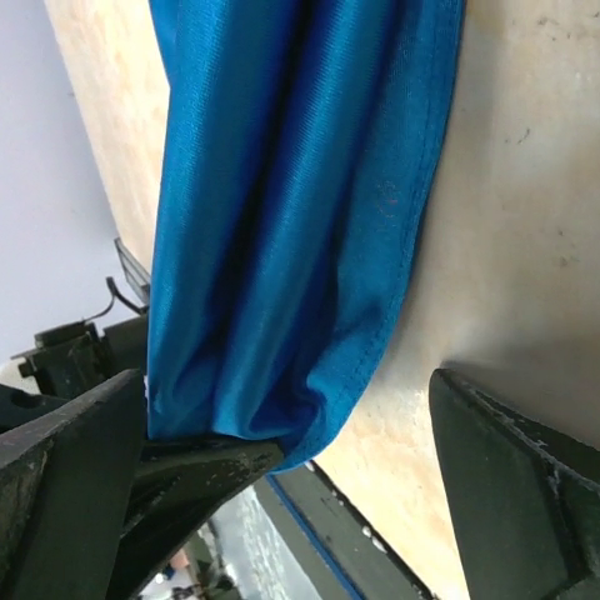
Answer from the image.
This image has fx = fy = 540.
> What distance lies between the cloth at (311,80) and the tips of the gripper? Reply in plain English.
It's 7.6 cm.
